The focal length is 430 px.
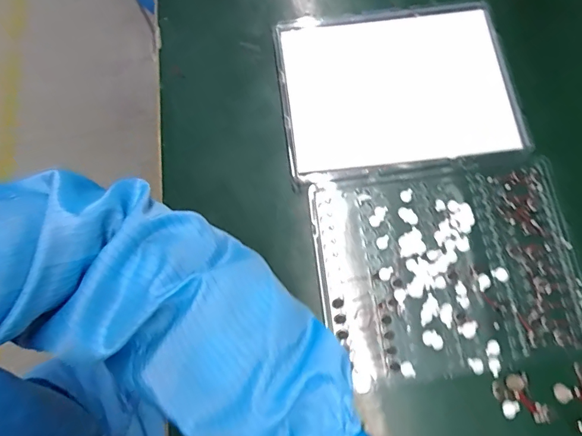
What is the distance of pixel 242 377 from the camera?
0.860ft

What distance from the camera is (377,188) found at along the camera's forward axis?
368 mm

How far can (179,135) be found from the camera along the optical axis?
39.3 cm

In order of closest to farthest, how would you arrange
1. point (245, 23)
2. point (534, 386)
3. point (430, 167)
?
1. point (534, 386)
2. point (430, 167)
3. point (245, 23)

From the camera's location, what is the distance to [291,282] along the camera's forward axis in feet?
1.159

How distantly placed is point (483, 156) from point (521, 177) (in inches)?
1.55

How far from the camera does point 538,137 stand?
0.449 m

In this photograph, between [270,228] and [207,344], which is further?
[270,228]

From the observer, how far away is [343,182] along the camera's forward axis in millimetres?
368

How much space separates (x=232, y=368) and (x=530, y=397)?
0.734 feet

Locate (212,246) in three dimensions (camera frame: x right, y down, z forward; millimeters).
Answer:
(-57, 21, 322)

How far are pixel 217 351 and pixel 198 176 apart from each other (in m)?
0.161

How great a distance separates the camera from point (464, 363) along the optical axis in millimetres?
320

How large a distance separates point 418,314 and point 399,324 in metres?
0.018

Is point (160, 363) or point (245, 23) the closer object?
point (160, 363)

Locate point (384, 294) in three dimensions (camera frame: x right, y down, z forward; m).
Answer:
(0.076, 0.061, 0.340)

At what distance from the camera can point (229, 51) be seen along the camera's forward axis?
1.353 feet

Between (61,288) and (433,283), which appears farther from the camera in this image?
(433,283)

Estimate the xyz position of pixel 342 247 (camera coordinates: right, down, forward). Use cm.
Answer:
(4.3, 2.5, 35.8)

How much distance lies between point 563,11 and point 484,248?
0.903 feet

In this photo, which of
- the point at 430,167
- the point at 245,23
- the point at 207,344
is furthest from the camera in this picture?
the point at 245,23

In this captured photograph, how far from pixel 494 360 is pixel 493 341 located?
0.015m

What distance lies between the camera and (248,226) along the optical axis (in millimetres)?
366
